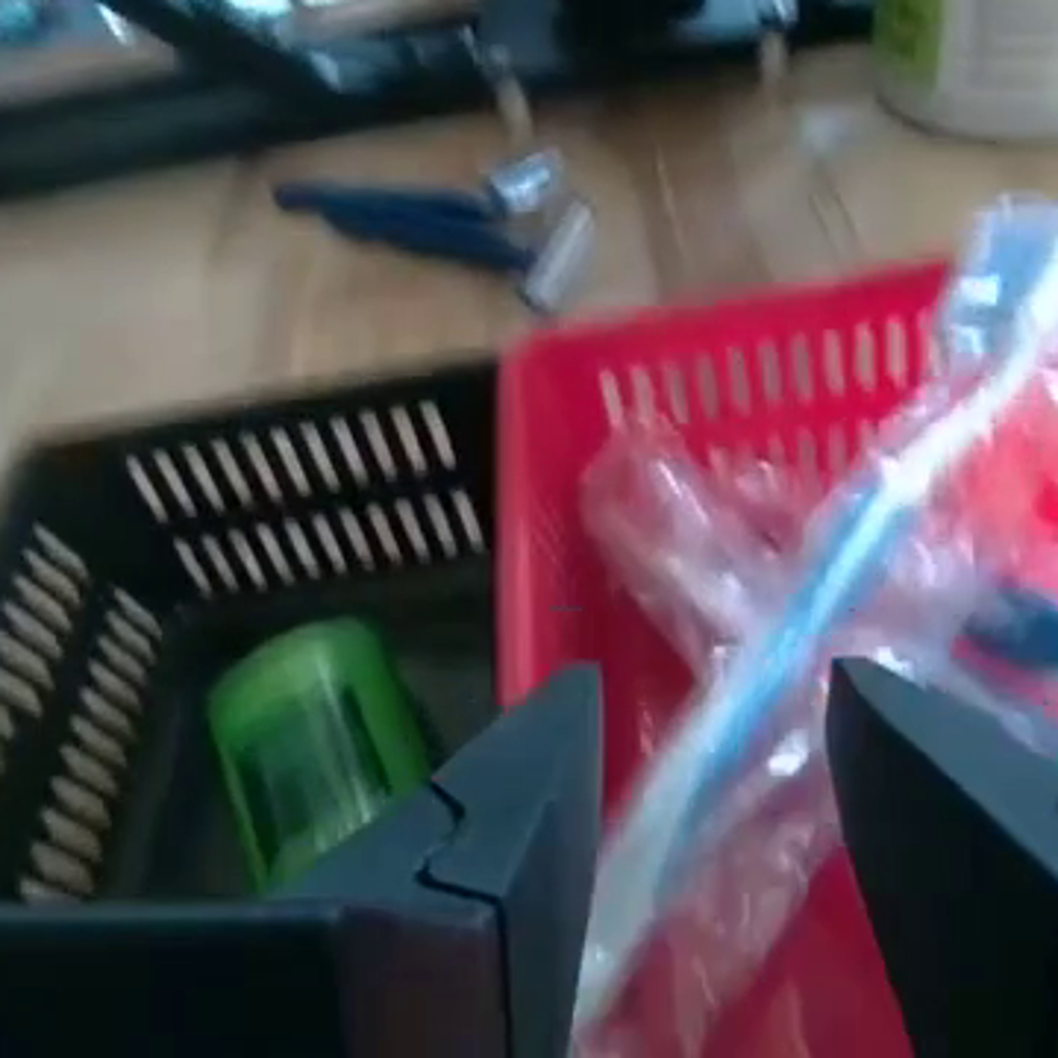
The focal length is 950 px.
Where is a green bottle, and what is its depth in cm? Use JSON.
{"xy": [307, 733], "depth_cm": 18.1}
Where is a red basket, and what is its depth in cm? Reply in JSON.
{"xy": [706, 371], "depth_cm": 20.9}
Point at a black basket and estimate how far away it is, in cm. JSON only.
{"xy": [183, 530], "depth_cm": 22.3}
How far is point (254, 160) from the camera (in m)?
0.405
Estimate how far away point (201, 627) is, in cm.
23.2
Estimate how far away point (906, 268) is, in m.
0.200
